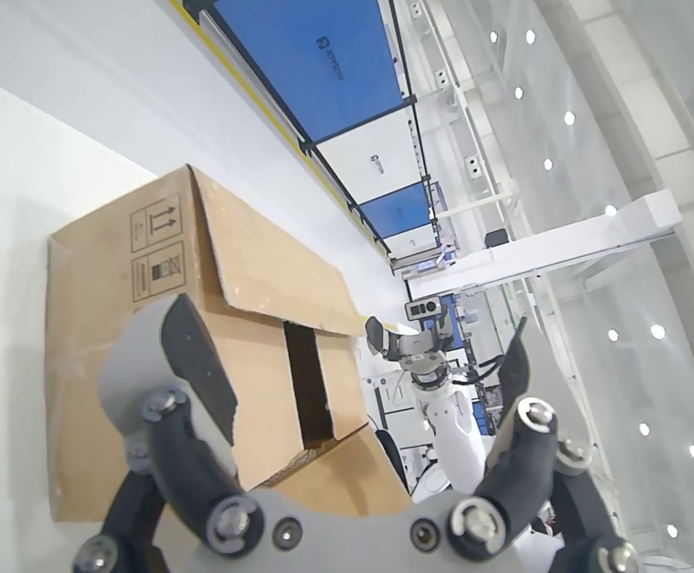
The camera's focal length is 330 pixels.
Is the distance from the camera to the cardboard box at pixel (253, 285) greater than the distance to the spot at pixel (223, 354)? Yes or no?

yes

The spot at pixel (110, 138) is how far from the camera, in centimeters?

Roughly 114.7 centimeters.

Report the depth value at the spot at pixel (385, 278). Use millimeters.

I'd say 5318 millimeters.

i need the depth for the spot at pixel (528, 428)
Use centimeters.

It's 7.5 centimeters away.

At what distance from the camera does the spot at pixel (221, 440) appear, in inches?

About 3.2 inches from the camera.

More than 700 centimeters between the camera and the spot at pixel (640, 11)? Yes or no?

no

